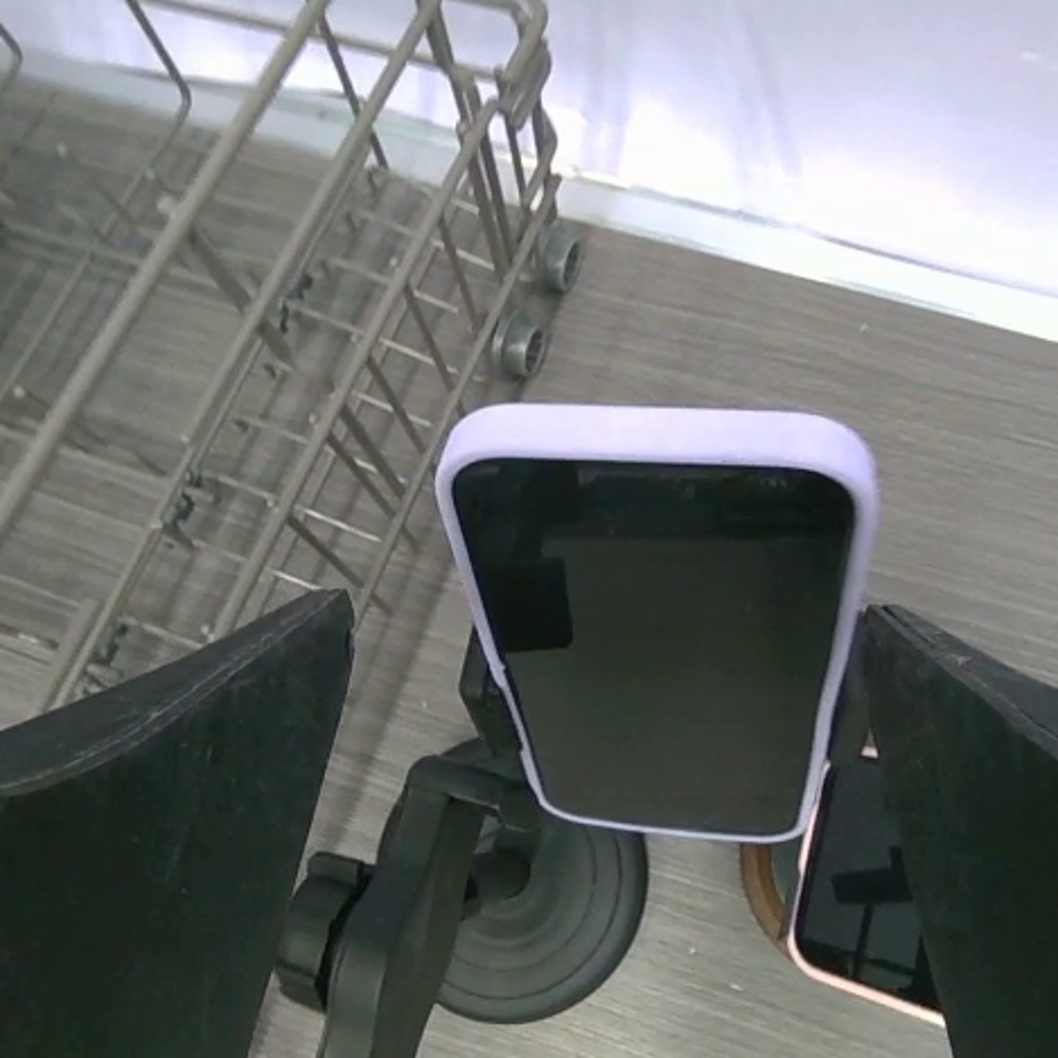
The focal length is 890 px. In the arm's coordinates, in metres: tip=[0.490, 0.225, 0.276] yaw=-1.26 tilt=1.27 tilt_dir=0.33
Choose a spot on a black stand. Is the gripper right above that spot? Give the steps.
Black stand: at (531, 932)
Where the gripper would land: (612, 671)
Gap right in the picture ≈ -0.042 m
Gap up in the picture ≈ -0.058 m
Picture right, in the arm's axes = (cos(yaw), sin(yaw)) = (cos(-1.26), sin(-1.26)) = (0.306, -0.952)
Picture up, in the arm's axes = (-sin(yaw), cos(yaw)) = (0.952, 0.306)
Move = gap right × picture right + gap up × picture up = -0.042 × (0.306, -0.952) + (-0.058) × (0.952, 0.306) = (-0.068, 0.022) m
New position = tip + move = (0.490, 0.225) + (-0.068, 0.022) = (0.422, 0.247) m
Distance to move = √((-0.068)² + 0.022²) = 0.071 m
Lined up (within 0.02 m)? 0.071 ≥ 0.02, so no
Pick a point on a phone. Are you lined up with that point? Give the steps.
Phone: at (662, 560)
Where the gripper would land: (612, 671)
Gap right in the picture ≈ 0.010 m
Gap up in the picture ≈ 0.012 m
Picture right, in the arm's axes = (cos(yaw), sin(yaw)) = (cos(-1.26), sin(-1.26)) = (0.306, -0.952)
Picture up, in the arm's axes = (-sin(yaw), cos(yaw)) = (0.952, 0.306)
Move = gap right × picture right + gap up × picture up = 0.010 × (0.306, -0.952) + 0.012 × (0.952, 0.306) = (0.014, -0.006) m
New position = tip + move = (0.490, 0.225) + (0.014, -0.006) = (0.504, 0.219) m
Distance to move = √(0.014² + (-0.006)²) = 0.015 m
Lined up (within 0.02 m)? 0.015 < 0.02, so yes
